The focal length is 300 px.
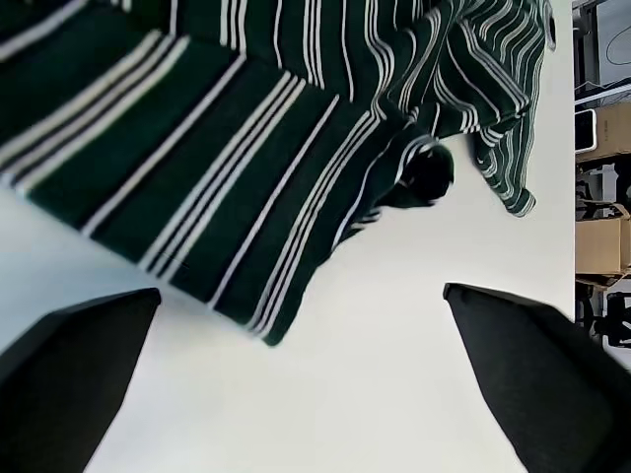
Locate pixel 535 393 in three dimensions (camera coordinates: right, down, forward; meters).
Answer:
(0.046, 0.028, 0.061)

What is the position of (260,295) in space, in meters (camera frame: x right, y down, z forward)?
(-0.021, 0.015, 0.122)

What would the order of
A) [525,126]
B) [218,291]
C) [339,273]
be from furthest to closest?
[525,126]
[339,273]
[218,291]

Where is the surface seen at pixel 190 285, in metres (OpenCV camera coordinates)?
(-0.044, 0.010, 0.110)

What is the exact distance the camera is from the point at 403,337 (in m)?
0.191

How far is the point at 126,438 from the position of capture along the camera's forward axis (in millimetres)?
102

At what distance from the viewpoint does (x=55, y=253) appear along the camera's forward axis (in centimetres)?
9.2

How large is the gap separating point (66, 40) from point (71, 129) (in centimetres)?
2.6

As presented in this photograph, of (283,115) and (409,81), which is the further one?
(409,81)

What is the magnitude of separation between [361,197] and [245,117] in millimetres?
63

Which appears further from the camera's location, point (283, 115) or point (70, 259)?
point (283, 115)

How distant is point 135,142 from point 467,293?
0.383 ft

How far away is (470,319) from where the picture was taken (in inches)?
3.39

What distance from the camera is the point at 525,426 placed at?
0.211ft

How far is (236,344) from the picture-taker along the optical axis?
0.409ft

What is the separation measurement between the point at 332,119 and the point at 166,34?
0.071 m

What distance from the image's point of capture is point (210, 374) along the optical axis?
11.9cm

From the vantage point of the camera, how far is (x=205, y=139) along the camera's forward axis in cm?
11.2

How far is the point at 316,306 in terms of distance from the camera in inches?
5.90

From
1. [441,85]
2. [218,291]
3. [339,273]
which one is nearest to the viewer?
[218,291]

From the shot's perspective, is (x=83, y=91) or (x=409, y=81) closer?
(x=83, y=91)

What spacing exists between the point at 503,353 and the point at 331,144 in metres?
0.108

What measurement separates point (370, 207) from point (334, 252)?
29 millimetres
